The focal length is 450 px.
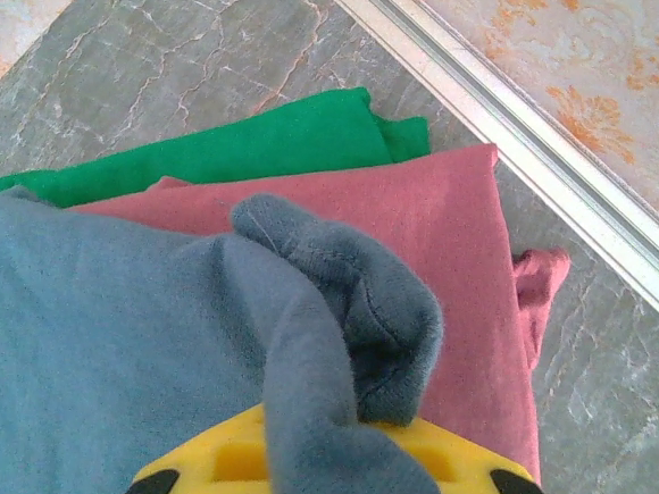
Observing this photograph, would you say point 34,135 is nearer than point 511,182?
No

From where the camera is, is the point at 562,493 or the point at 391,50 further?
the point at 391,50

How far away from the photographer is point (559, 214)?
21.1 centimetres

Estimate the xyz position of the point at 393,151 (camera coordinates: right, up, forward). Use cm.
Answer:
(2.9, 4.4, 20.4)

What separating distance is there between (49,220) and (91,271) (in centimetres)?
3.6

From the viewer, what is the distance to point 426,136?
0.21 meters

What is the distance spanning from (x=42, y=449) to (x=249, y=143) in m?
0.15

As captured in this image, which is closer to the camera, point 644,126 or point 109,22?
point 644,126

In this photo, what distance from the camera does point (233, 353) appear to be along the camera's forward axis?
0.14 m

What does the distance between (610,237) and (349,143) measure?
0.426ft

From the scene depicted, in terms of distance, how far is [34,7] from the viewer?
10.63 inches

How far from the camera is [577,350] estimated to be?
0.20 m

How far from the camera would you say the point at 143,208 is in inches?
7.47

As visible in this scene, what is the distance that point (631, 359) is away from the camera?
19.7 centimetres

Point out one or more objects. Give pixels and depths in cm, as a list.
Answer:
- blue cloth (101,348): 15.6 cm
- blue shirt (338,472): 5.8 cm
- metal frame rail (532,132): 22.1 cm

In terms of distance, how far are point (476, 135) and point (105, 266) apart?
0.18m

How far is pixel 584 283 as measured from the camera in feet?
0.67

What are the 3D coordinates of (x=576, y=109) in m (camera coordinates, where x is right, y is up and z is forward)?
(0.124, 0.069, 0.221)
